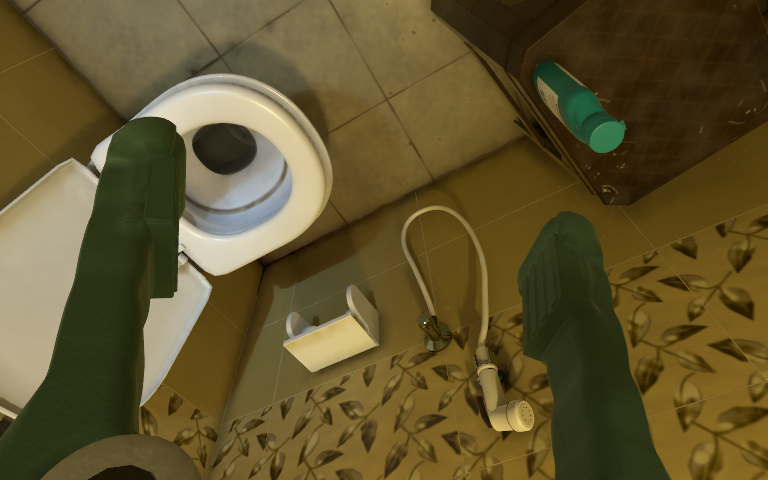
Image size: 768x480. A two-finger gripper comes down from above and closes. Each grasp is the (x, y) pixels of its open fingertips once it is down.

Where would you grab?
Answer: [[569, 137], [618, 107]]

